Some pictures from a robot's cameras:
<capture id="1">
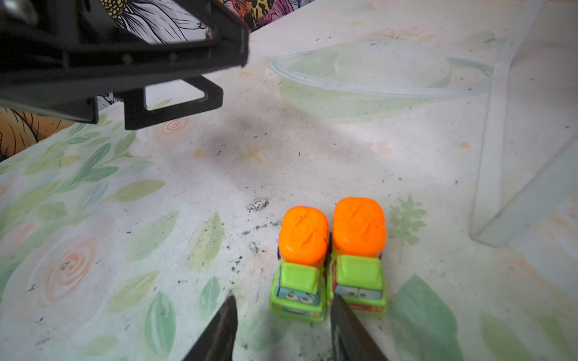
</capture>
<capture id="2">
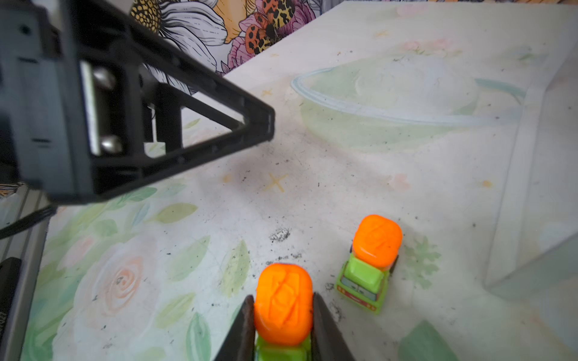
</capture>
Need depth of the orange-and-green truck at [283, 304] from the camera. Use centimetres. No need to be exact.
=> 8
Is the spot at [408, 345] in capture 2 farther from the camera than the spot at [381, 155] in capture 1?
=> no
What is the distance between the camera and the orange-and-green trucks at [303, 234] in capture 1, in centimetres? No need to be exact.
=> 10
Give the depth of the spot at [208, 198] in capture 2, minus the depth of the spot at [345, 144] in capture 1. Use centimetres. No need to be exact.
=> 5
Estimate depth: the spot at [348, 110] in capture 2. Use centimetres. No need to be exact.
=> 25
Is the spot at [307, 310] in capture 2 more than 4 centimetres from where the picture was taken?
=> yes
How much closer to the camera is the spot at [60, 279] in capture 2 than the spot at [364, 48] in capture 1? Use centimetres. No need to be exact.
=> 7
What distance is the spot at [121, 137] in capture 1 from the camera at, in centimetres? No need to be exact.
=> 28
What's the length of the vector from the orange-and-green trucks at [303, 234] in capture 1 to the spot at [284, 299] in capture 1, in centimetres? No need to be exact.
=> 3
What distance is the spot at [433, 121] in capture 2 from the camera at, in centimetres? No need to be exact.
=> 21
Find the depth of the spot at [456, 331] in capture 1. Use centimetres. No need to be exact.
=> 10
